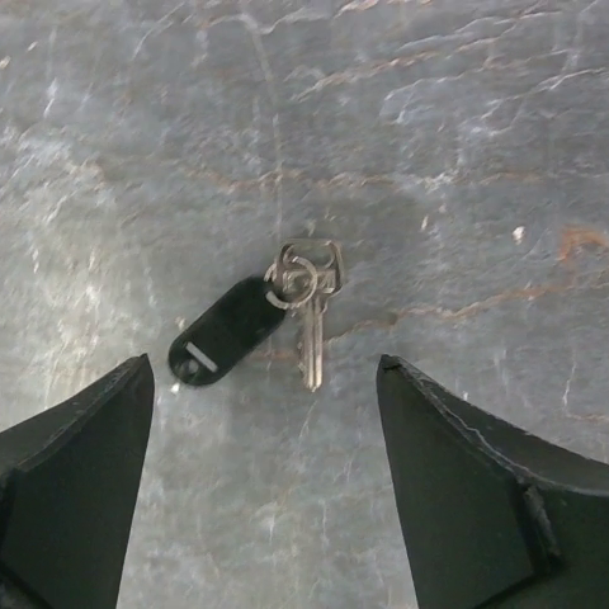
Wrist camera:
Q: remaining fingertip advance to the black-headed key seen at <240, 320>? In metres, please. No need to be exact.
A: That'd be 0.04m.
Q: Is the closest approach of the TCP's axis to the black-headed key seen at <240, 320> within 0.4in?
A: nope
